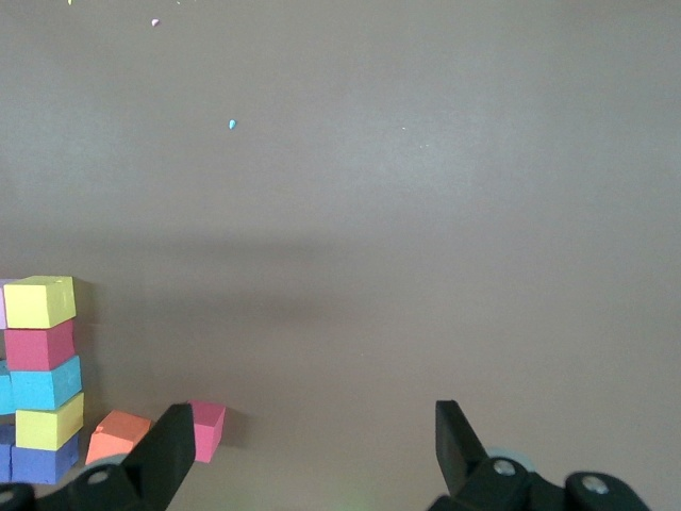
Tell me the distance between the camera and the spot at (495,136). 584mm
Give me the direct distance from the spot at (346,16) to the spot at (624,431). 762mm
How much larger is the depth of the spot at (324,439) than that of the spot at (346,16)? 105mm
